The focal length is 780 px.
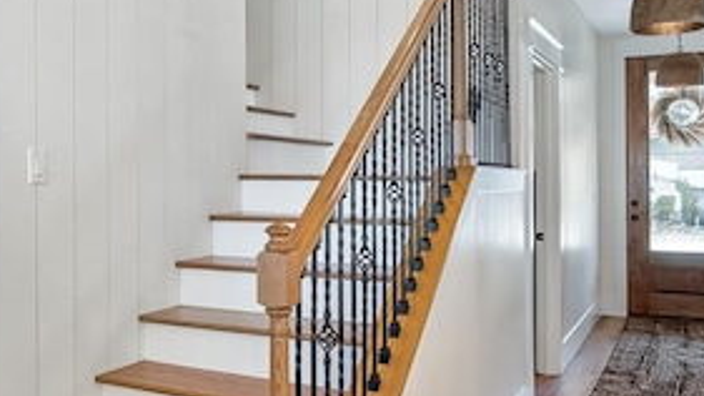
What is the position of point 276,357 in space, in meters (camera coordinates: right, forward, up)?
(-0.17, 1.71, -0.35)

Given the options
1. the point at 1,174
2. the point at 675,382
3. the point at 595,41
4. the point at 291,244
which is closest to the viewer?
the point at 291,244

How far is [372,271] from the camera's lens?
222 centimetres

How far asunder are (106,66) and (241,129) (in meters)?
0.94

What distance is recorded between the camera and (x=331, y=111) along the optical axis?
4506 mm

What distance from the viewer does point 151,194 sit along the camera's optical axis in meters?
2.98

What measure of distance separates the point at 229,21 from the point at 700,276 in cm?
585

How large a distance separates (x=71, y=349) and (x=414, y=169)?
1320mm

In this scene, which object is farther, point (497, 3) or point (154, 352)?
point (497, 3)

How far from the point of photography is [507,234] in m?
3.80

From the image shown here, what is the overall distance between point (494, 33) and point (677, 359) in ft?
10.5

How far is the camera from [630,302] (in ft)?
26.1

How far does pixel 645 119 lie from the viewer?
7.91 metres

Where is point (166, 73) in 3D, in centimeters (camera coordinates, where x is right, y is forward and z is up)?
(-74, 307, 49)

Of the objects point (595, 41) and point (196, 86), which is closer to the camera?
point (196, 86)

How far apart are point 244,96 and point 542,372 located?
2.94 m

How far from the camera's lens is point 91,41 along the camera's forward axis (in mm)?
2675

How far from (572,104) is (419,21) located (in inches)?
150

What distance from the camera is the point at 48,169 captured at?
8.08 ft

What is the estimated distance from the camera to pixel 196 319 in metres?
2.81

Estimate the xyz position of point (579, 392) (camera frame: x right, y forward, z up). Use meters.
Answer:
(1.36, 4.90, -1.19)

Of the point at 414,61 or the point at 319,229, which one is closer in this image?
the point at 319,229

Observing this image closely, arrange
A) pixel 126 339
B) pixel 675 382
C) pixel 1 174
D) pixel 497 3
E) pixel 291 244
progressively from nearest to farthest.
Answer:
pixel 291 244, pixel 1 174, pixel 126 339, pixel 497 3, pixel 675 382
